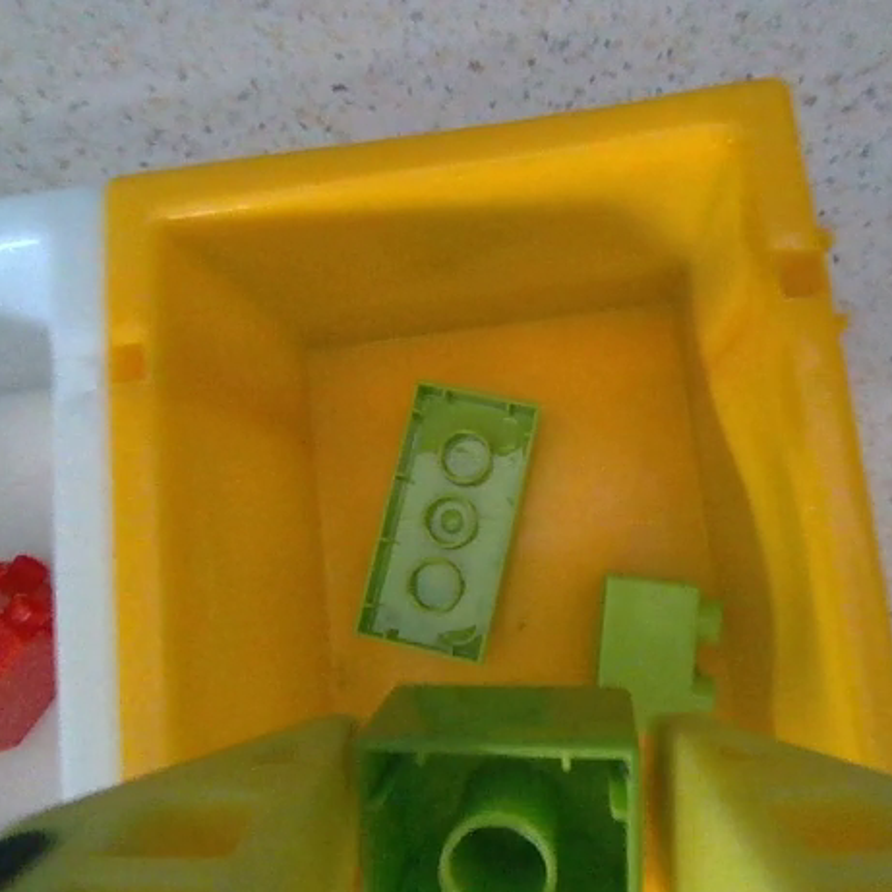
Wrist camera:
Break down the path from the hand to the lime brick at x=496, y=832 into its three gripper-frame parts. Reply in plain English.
Getting the fingertips onto the lime brick at x=496, y=832 requires moving 0.1 cm to the left, 0.1 cm down and 1.1 cm back.
